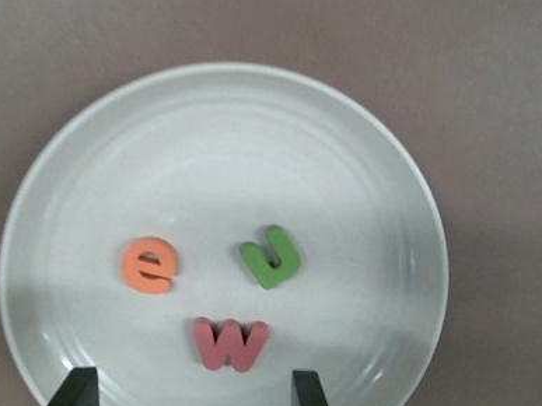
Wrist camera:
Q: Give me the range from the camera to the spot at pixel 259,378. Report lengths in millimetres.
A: 271 mm
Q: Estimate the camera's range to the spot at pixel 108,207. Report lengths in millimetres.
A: 245 mm
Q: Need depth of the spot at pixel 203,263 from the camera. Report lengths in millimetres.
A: 257 mm
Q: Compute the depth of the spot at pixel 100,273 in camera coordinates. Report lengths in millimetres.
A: 251 mm
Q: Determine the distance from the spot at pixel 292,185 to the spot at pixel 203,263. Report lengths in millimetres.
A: 56 mm
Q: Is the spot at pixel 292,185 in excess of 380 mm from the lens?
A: No
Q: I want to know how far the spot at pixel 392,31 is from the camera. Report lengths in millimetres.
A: 252 mm
